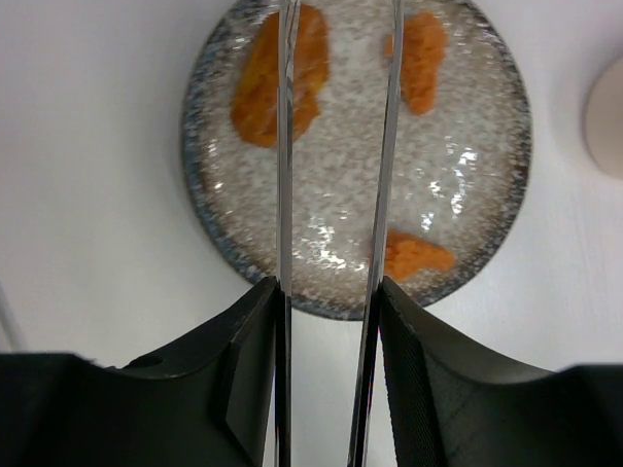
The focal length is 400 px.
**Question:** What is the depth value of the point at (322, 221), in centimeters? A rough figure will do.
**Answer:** Looks like 33 centimeters.

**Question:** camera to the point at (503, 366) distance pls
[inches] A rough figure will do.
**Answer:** Estimated at 3 inches.

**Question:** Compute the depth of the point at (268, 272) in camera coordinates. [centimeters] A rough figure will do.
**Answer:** The depth is 32 centimeters.

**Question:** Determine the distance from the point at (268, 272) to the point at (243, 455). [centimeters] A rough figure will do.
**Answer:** Close to 24 centimeters.

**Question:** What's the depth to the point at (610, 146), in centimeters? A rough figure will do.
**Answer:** The camera is 34 centimeters from the point at (610, 146).

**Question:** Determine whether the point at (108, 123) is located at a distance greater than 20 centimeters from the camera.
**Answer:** Yes

